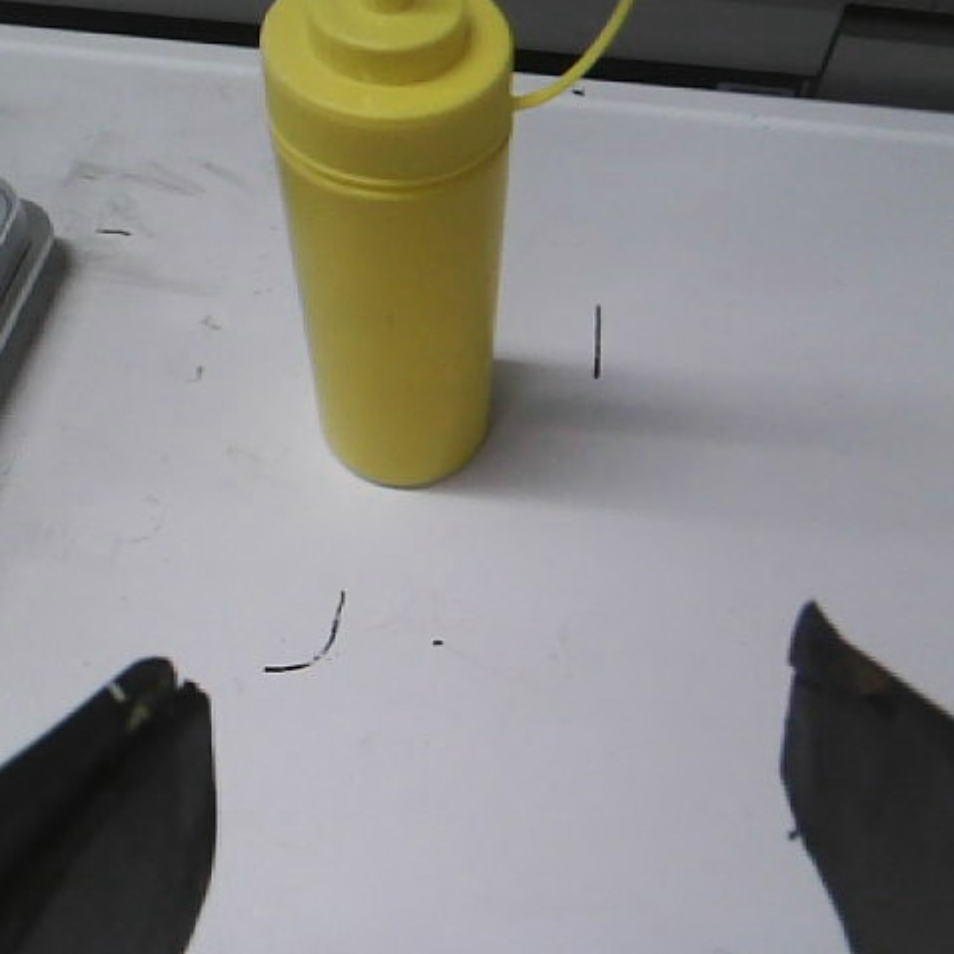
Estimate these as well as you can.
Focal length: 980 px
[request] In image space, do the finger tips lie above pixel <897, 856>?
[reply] Yes
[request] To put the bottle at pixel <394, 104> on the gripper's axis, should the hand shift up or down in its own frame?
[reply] Up
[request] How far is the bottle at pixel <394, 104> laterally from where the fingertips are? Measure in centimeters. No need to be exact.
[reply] 2 centimeters left
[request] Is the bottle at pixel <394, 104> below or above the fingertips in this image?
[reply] Above
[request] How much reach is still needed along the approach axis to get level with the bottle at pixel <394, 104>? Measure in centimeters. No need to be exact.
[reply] Approximately 14 centimeters
